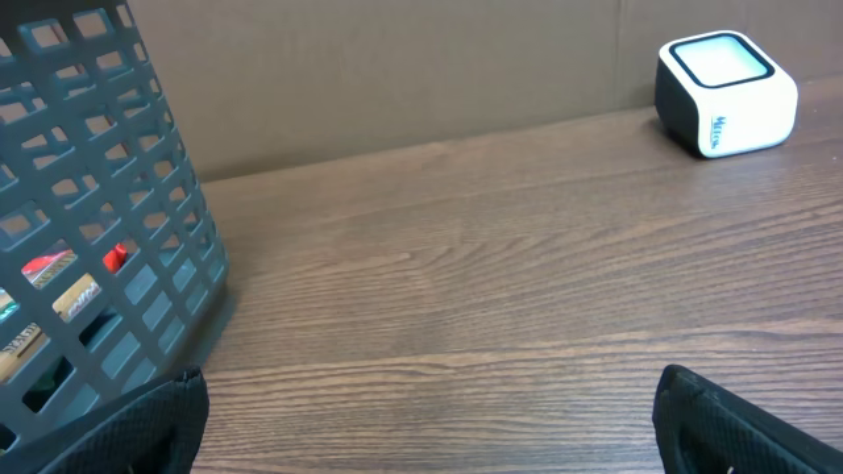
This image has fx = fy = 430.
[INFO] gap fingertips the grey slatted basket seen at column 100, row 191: 24 centimeters
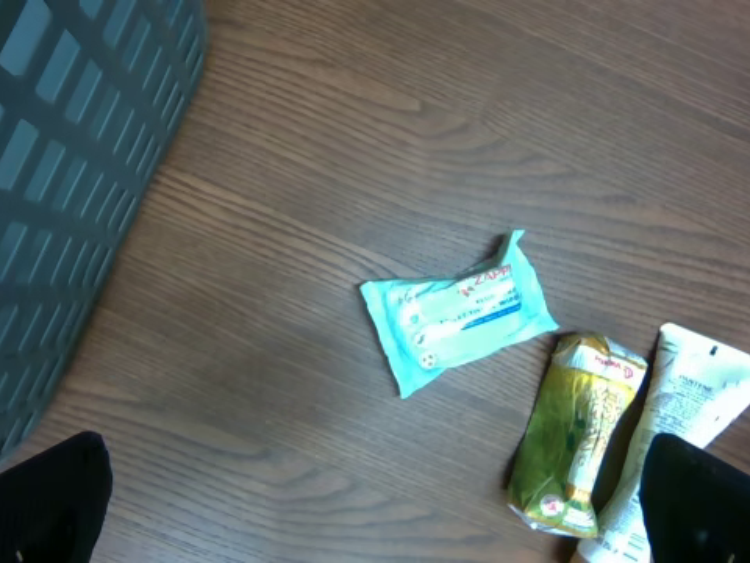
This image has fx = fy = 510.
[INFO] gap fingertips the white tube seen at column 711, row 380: 36 centimeters
